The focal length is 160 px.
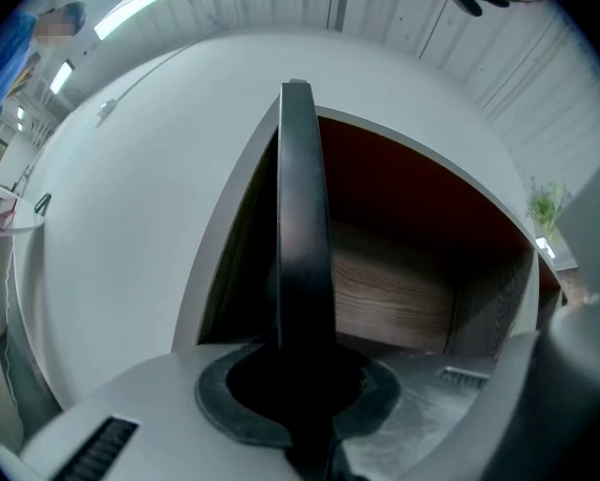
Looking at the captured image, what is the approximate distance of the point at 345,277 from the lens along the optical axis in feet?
0.629

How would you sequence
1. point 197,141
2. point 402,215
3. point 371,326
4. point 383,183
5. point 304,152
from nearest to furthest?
point 304,152, point 383,183, point 402,215, point 371,326, point 197,141

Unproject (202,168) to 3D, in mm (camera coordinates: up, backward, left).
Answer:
(123, -230, 161)

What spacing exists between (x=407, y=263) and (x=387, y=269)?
0.118 ft

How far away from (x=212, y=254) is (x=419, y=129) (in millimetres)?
493

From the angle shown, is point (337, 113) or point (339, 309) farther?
point (339, 309)

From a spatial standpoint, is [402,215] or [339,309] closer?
[402,215]

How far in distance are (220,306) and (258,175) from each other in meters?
0.070

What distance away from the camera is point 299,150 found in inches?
2.96

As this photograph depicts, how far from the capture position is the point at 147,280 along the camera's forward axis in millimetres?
176

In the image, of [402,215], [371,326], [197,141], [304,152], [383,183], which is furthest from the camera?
[197,141]

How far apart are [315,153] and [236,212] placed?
48 millimetres

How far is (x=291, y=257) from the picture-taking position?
0.065m

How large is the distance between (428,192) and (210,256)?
15.5 centimetres

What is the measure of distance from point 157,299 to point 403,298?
13.62 inches

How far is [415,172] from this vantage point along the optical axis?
9.5 cm

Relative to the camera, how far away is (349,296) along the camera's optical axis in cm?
18.6

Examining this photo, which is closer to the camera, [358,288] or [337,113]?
[337,113]

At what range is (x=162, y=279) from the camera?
0.582 ft

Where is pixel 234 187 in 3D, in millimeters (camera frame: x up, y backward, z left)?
(25, -69, 30)

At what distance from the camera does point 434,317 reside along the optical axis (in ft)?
0.599

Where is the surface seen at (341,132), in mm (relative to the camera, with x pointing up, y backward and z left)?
(67, -88, -26)

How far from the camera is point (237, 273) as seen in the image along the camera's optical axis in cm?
8.8
